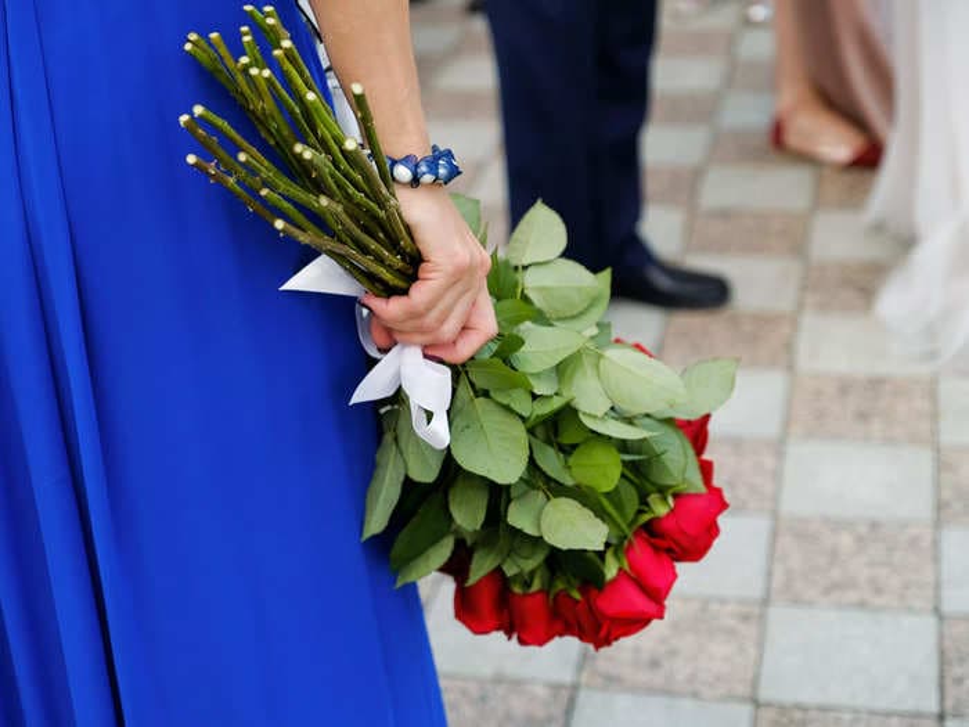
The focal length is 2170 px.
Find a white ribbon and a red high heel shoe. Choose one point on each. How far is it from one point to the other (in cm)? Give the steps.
White ribbon: pixel (392, 364), depth ~ 173.8 cm
Red high heel shoe: pixel (856, 161), depth ~ 348.9 cm
Difference across the image ~ 74.6 cm
Depth difference = 348.9 - 173.8 = 175.1 cm
Distance = sqrt(difference across the image**2 + depth difference**2) = sqrt(74.6**2 + 175.1**2) = 190.3 cm
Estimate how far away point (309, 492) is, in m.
1.75
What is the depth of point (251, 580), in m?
1.73
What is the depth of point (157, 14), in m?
1.63
